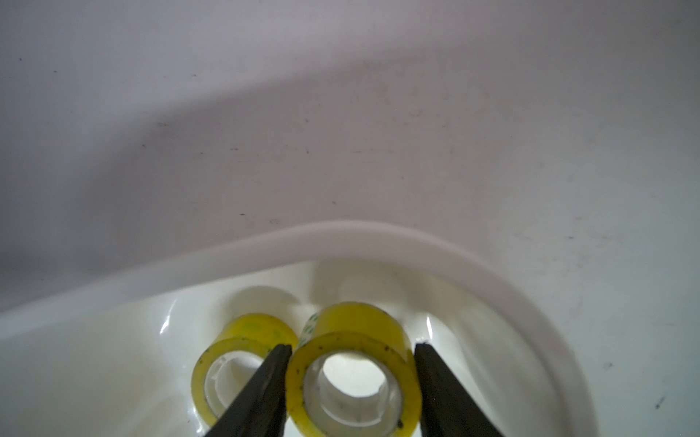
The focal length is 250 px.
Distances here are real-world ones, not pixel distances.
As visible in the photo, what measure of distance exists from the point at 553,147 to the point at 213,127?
0.143 m

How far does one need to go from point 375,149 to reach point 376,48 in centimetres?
3.7

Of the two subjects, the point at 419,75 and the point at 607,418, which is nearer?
the point at 419,75

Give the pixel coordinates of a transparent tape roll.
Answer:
[356,321]

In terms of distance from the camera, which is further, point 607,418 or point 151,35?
point 607,418

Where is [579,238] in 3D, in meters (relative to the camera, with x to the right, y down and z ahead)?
(0.101, 0.009, 0.107)

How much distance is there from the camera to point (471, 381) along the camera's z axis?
115 mm

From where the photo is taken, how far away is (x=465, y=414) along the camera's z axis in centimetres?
6.1

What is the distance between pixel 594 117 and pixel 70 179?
9.01 inches

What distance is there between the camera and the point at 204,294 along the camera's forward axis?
0.393 feet

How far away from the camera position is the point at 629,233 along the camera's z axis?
0.345ft

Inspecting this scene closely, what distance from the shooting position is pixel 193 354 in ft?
0.414

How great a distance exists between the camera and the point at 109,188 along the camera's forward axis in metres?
0.112

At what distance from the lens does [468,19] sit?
0.095 metres

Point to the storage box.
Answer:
(378, 233)

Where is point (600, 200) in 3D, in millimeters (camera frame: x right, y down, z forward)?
(107, -6, 104)

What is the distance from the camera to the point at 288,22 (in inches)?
3.85

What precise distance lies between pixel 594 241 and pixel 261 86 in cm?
15.5
